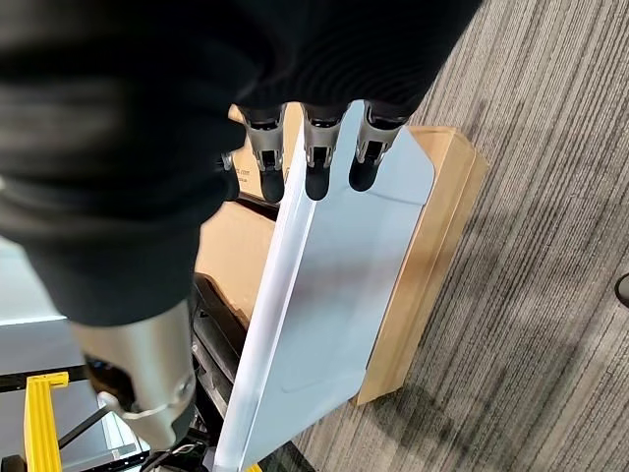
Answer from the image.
[request] How far are point <549, 450> and point <550, 430> from each other (m)?
[reply] 0.033
[request] Who's closer to the camera, point <550, 430> or point <441, 26>?
[reply] point <441, 26>
[request] Report the depth value at point <377, 394>. [m]
[reply] 0.549
[request] If I drew a straight line from point <377, 394> to point <37, 158>, how long would it be (m)?
[reply] 0.597
[request] What is the distance between point <384, 55> and point <44, 108>, measured point to point (m)?
[reply] 0.062
[request] What is the depth value of point <549, 450> (m)?
[reply] 0.478
[request] is point <384, 55> more distant from the lens than point <37, 158>
Yes or no?
[reply] yes
[request] Report the depth value at point <44, 108>. [m]
[reply] 0.042
